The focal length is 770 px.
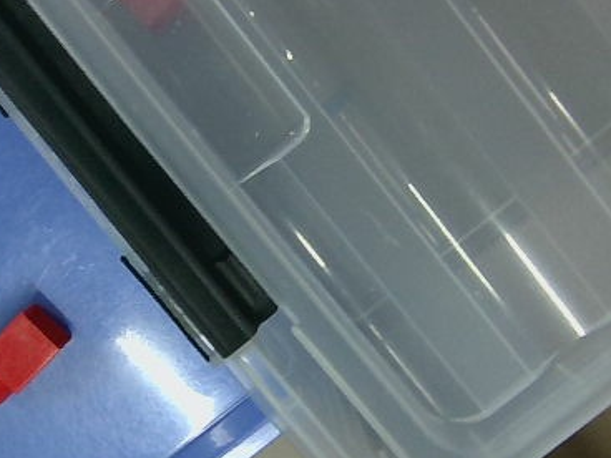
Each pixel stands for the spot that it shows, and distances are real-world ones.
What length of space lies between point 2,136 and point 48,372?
14.2cm

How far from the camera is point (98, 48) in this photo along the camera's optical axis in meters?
0.271

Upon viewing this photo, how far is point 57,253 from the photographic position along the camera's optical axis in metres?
0.446

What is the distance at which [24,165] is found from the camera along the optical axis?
1.441 ft

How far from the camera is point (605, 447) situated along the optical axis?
1.603ft

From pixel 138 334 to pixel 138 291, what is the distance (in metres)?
0.026

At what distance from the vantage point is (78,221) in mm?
445

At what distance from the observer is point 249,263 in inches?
11.08

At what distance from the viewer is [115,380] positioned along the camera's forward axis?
1.492 ft

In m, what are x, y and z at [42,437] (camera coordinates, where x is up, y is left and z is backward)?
(-0.127, 0.160, -0.453)

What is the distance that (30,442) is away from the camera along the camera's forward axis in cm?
45.2

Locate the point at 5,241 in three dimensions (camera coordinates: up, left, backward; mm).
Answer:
(-7, 177, -442)

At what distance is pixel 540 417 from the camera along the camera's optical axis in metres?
0.298

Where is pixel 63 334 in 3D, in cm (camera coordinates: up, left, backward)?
(-6.2, 14.3, -44.2)
